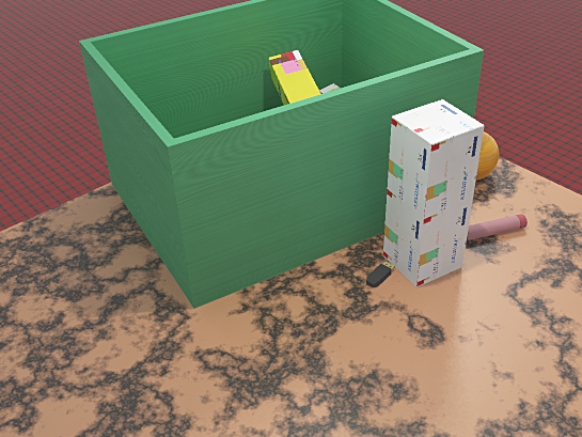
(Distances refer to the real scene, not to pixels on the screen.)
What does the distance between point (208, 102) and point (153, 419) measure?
49.3 cm

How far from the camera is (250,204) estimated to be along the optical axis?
783 mm

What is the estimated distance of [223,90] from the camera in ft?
3.389

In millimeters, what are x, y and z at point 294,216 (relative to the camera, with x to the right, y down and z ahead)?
(4, -3, 827)

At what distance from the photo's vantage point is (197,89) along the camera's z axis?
1010 mm

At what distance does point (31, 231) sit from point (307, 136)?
420 millimetres

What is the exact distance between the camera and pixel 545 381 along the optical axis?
2.374 feet

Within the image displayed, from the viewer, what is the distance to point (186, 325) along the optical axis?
2.636 ft

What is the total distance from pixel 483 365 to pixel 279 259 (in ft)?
0.867

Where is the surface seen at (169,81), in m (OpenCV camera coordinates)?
(-0.168, -0.189, 0.982)

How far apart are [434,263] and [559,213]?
0.229 m

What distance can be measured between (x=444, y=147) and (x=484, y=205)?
0.852ft

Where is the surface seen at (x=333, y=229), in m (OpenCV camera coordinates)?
(0.052, 0.013, 0.873)

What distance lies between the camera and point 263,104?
1.081m

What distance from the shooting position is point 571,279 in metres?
0.843

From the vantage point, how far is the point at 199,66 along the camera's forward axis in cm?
99.3

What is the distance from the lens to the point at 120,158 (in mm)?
917
